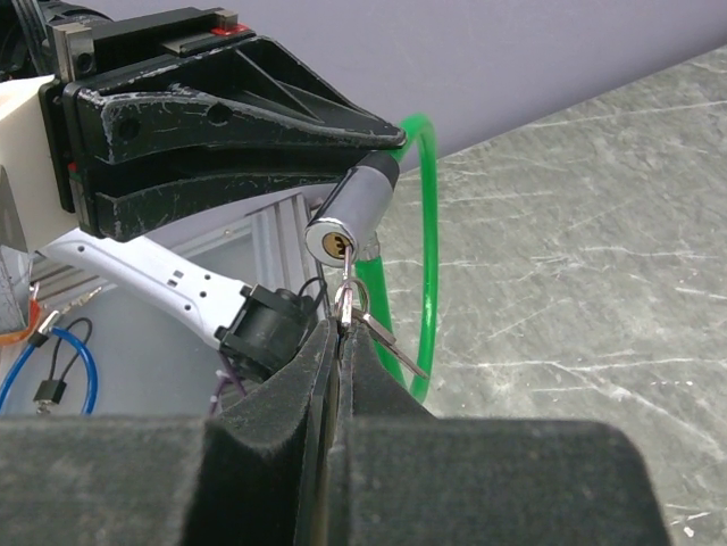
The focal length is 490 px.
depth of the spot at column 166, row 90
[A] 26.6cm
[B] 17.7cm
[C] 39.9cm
B

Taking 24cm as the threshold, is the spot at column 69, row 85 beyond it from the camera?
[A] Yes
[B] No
B

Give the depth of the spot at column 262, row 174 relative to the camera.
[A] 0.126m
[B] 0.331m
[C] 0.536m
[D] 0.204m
D

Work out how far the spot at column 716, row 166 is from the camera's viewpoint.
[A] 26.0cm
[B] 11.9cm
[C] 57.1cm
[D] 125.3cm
C

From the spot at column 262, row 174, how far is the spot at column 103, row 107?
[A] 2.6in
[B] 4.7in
A

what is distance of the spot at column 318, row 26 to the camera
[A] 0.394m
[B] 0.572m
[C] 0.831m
B

